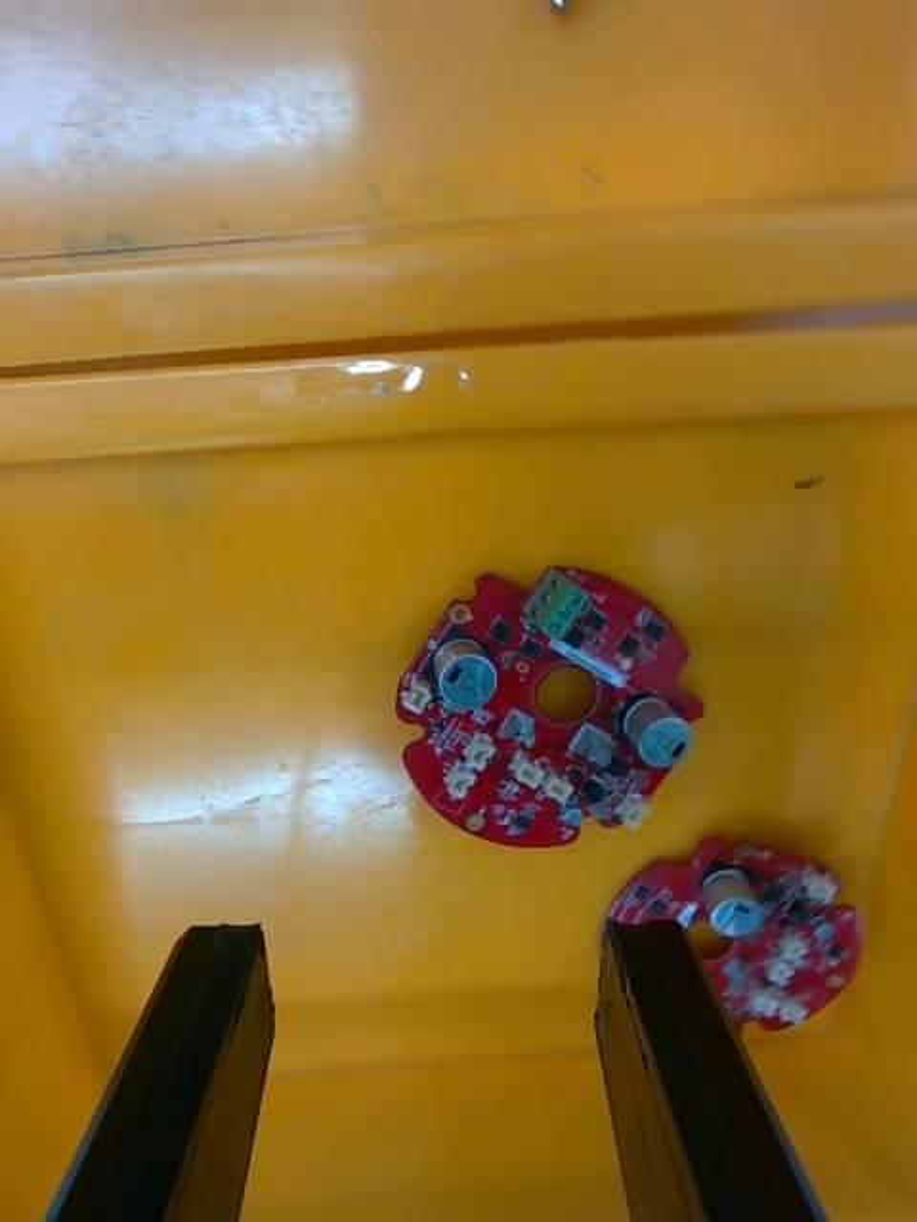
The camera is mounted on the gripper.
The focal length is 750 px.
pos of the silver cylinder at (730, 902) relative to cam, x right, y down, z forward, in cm (9.6, 10.2, 24.6)
